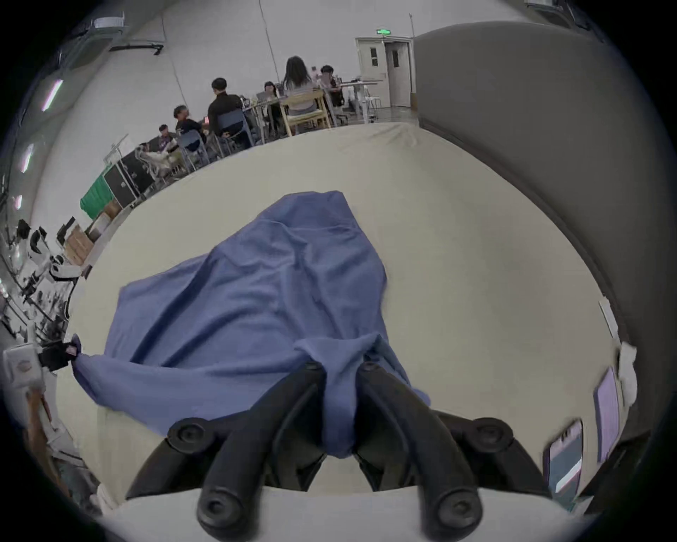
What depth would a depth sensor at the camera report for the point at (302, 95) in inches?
approximately 67.9 inches
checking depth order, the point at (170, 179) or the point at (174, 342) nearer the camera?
the point at (174, 342)
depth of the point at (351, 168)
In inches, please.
approximately 20.0 inches
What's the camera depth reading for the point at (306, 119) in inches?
approximately 81.5 inches
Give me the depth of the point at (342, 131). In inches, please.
approximately 31.9 inches
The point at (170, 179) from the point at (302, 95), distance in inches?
approximately 122.2 inches
